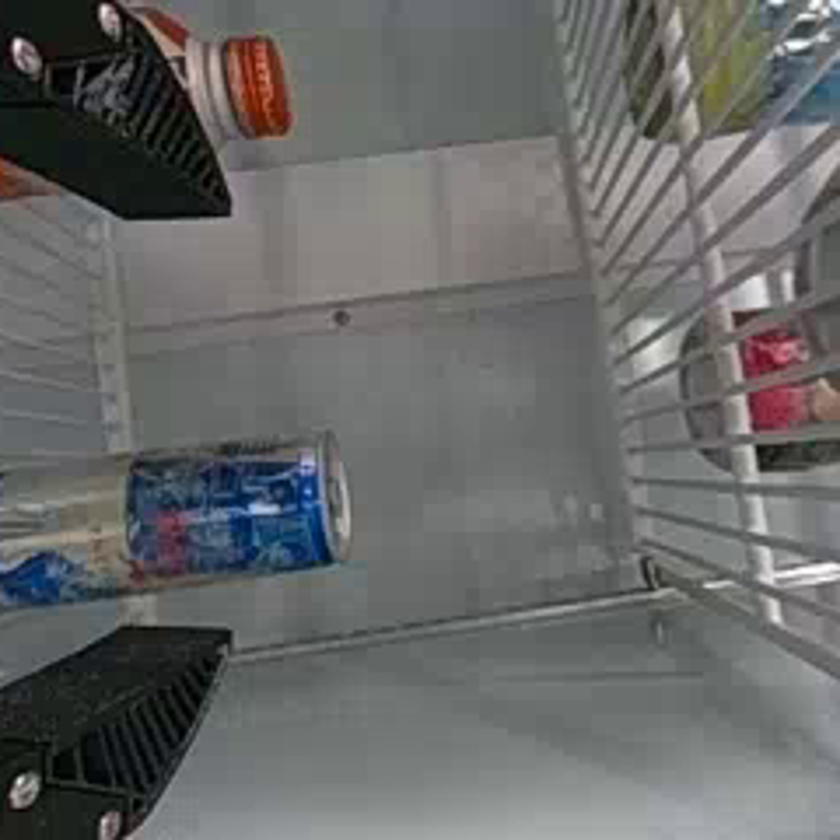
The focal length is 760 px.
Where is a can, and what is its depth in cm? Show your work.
Pixel: (155, 519)
Edges: (140, 455), (159, 590)
Apparent size = sqrt((159 - 140)**2 + (590 - 455)**2) = 136 px
Physical size ~ 4.9 cm
Distance from the camera = focal length * physical size / apparent size = 760 * 4.9 / 136 = 27.4 cm
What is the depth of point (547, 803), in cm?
19.0
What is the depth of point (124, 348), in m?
0.431
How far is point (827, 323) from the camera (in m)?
0.202
